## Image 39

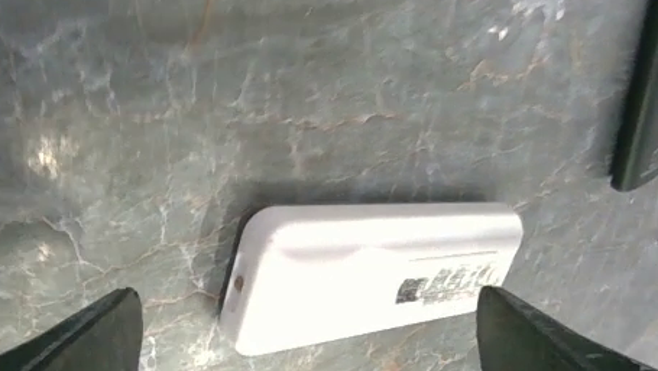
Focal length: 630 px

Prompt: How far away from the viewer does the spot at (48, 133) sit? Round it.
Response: That's 14 centimeters.

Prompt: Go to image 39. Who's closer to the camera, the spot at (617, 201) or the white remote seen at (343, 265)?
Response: The white remote seen at (343, 265).

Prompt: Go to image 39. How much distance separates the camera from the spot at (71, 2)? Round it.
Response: I'd estimate 13 centimeters.

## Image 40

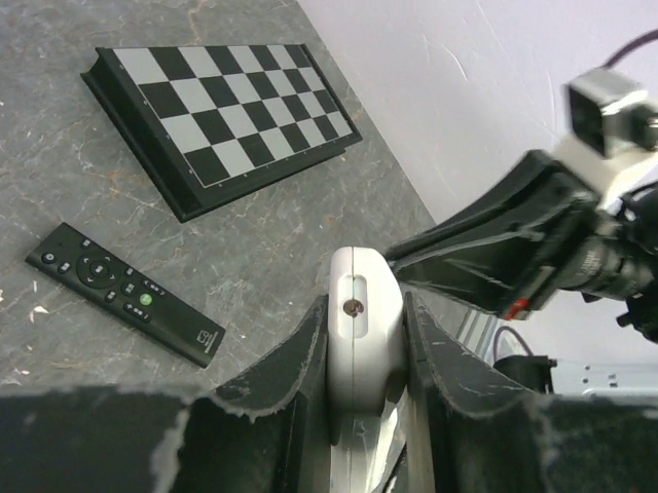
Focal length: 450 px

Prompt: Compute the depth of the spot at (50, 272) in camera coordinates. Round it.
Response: Roughly 33 centimeters from the viewpoint.

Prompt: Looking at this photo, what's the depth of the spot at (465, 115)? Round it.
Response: It's roughly 72 centimeters from the lens.

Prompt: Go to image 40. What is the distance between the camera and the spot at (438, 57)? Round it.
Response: 71 centimeters.

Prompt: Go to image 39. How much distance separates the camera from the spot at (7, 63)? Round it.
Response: About 13 centimeters from the camera.

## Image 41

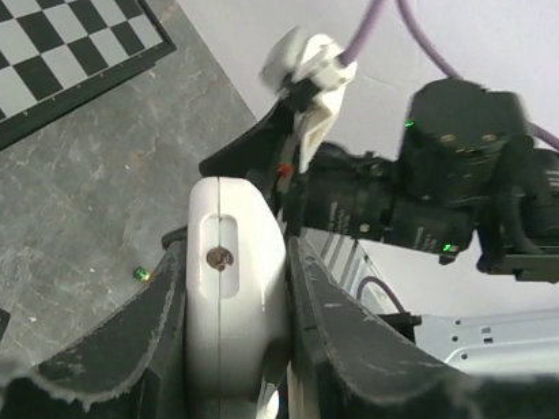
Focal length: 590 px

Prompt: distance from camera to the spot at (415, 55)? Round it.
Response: Somewhere near 76 centimeters.

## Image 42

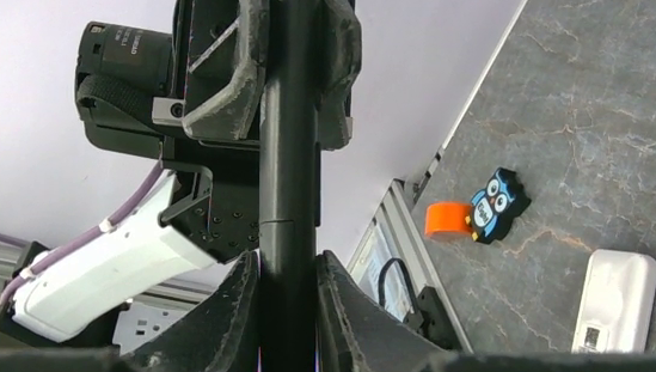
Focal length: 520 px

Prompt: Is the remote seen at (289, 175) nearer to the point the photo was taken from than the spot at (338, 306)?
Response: No

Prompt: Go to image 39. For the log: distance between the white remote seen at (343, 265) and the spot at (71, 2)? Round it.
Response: Roughly 11 centimeters in a straight line.

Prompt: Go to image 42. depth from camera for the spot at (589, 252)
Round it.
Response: 42 centimeters.

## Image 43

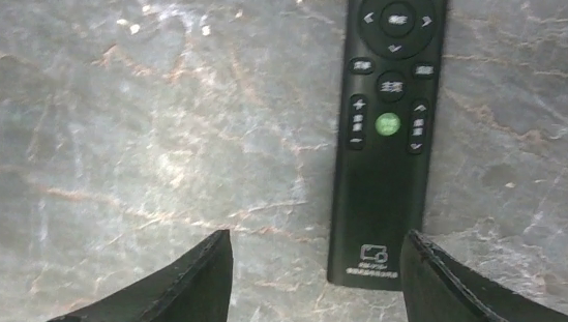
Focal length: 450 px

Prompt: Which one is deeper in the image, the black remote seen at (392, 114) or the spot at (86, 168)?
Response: The spot at (86, 168) sits farther back.

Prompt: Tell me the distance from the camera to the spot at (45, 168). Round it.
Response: It's roughly 22 centimeters from the lens.

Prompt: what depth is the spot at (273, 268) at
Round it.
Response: About 21 centimeters from the camera.

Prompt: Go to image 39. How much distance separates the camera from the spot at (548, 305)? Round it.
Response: The depth is 36 centimeters.

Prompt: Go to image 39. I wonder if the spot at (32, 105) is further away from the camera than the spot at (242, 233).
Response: No

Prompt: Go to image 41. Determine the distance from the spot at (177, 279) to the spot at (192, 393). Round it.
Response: 2 centimeters

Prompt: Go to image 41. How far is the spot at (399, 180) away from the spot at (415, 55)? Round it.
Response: Close to 44 centimeters.

